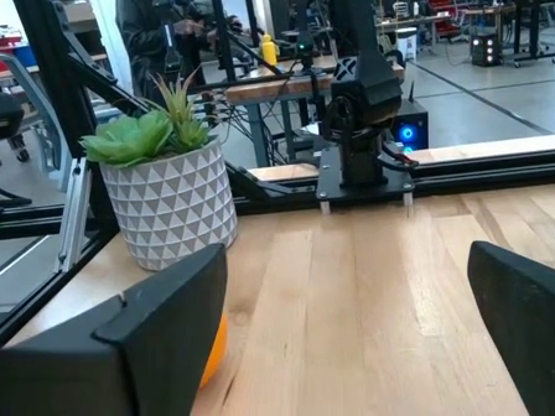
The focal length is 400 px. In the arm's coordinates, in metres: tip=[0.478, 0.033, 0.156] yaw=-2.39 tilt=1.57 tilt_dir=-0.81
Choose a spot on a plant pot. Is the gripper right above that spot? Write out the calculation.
Plant pot: at (170, 193)
Where the gripper would land: below the picture
Gap right in the picture ≈ -0.170 m
Gap up in the picture ≈ 0.281 m
Picture right, in the arm's axes = (cos(yaw), sin(yaw)) = (cos(-2.39), sin(-2.39)) = (-0.731, -0.683)
Picture up, in the arm's axes = (-sin(yaw), cos(yaw)) = (0.683, -0.731)
Move = gap right * picture right + gap up * picture up = -0.170 * (-0.731, -0.683) + 0.281 * (0.683, -0.731) = (0.316, -0.089) m
Target = tip + move = (0.478, 0.033) + (0.316, -0.089) = (0.794, -0.056) m
Distance to move = sqrt(0.316^2 + (-0.089)^2) = 0.328 m
Lined up (within 0.02 m)? 0.328 >= 0.02, so no
